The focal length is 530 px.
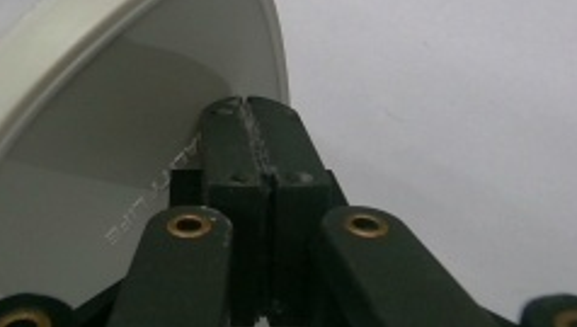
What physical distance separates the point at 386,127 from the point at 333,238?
0.201 metres

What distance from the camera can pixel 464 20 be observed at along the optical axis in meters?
0.302

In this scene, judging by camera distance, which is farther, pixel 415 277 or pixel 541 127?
pixel 541 127

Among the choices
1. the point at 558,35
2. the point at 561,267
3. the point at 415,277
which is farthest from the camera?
the point at 558,35

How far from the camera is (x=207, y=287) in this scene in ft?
0.203

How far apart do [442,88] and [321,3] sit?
0.318 feet

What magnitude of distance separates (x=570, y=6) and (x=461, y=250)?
157 mm

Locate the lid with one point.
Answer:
[90, 127]

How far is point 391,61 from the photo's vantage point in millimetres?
293

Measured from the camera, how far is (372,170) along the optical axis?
0.843 ft

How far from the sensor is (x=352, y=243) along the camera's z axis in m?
0.073

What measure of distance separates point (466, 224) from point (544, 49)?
0.110 metres

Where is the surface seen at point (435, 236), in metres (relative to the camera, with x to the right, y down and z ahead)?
(0.059, 0.029, 0.235)

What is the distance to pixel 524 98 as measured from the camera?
0.881 feet

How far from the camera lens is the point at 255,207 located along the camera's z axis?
0.273 ft

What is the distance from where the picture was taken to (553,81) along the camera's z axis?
272mm

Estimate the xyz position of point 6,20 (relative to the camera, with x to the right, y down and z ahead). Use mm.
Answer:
(-216, -109, 369)

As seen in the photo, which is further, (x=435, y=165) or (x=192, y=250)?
(x=435, y=165)
